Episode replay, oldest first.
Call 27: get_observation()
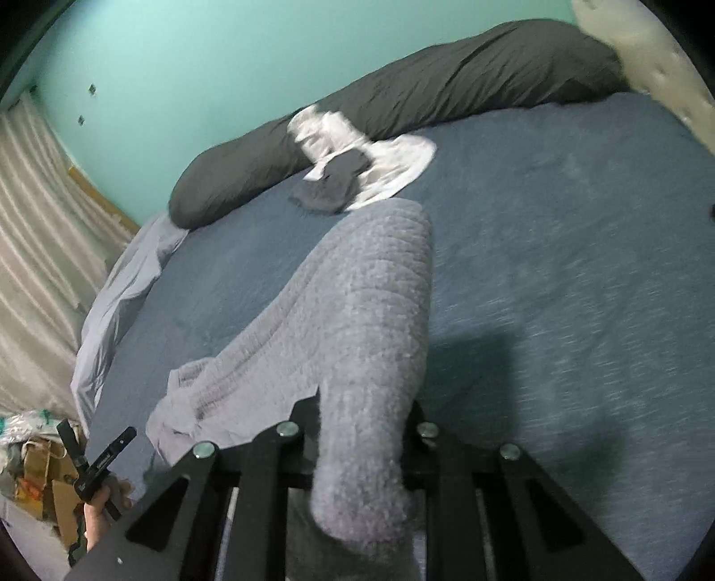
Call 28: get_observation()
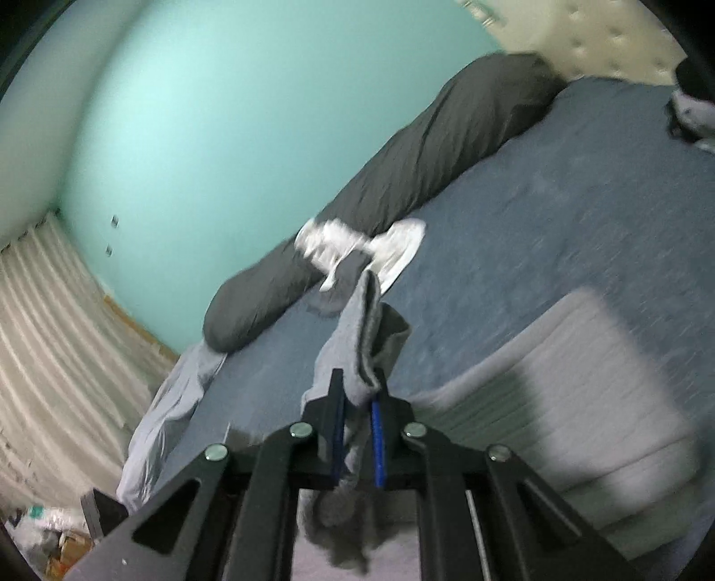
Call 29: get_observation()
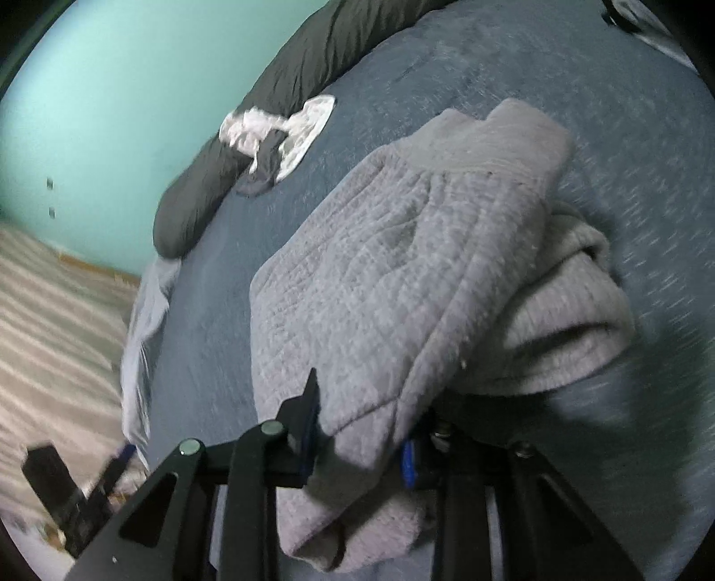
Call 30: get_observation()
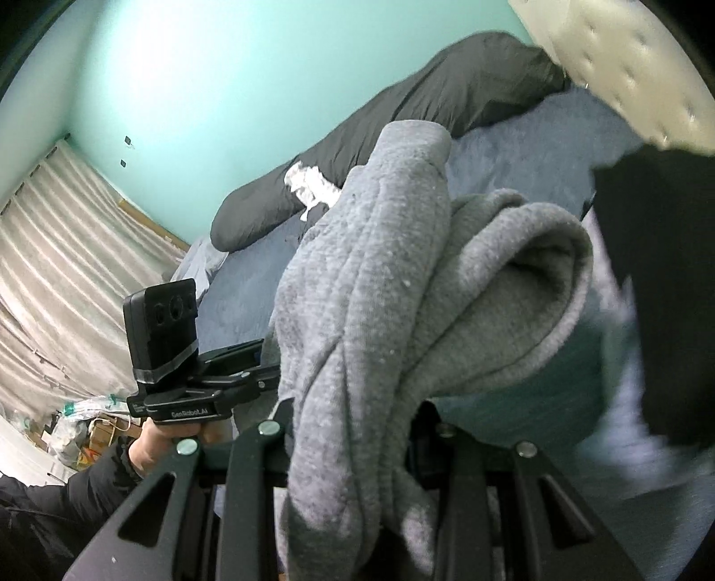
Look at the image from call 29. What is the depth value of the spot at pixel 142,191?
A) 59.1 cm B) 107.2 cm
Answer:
B) 107.2 cm
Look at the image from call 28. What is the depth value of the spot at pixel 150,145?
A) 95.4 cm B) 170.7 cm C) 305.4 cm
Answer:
A) 95.4 cm
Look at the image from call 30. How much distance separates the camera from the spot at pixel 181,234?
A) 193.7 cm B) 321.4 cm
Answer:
A) 193.7 cm
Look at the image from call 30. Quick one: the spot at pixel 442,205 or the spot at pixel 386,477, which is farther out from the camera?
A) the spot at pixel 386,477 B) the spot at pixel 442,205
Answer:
B) the spot at pixel 442,205
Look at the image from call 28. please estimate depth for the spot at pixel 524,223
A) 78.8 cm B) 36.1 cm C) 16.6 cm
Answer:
B) 36.1 cm
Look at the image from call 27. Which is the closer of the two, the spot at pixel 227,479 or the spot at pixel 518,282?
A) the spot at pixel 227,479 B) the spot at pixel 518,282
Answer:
A) the spot at pixel 227,479
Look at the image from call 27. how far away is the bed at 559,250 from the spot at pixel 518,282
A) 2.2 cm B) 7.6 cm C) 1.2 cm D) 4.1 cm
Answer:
B) 7.6 cm
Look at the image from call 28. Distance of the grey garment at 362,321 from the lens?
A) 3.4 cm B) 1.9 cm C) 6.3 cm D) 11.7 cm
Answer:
D) 11.7 cm
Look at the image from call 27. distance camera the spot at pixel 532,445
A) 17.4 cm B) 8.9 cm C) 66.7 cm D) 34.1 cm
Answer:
A) 17.4 cm
